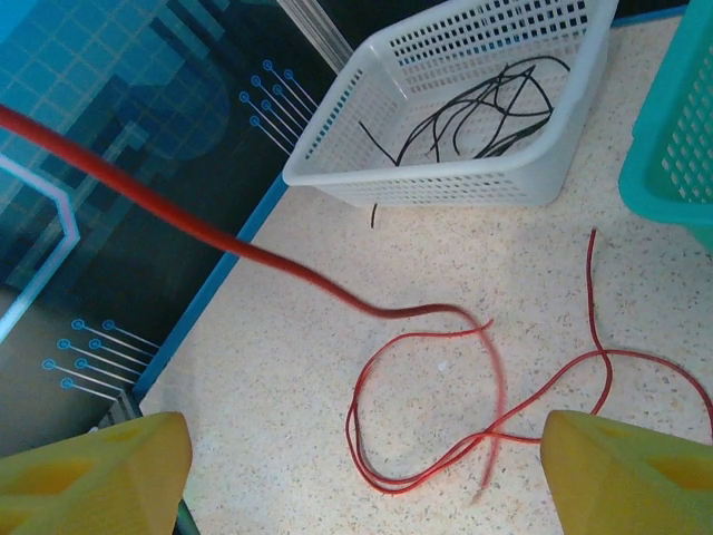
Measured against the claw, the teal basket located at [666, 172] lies right.
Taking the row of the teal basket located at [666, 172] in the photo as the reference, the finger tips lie below it.
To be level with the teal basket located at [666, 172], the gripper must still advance 20 cm.
